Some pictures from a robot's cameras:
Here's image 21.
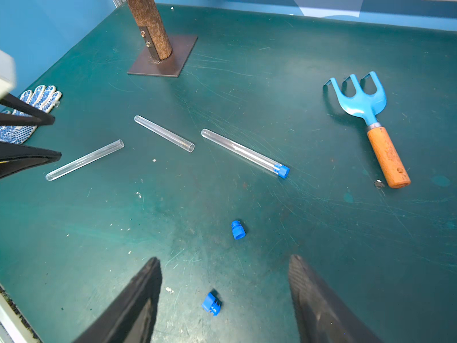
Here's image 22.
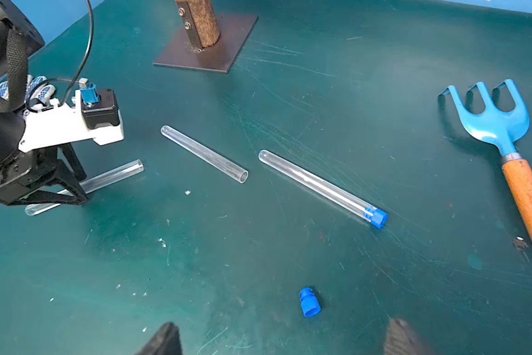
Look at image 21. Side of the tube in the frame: left.
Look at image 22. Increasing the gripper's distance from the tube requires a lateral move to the left.
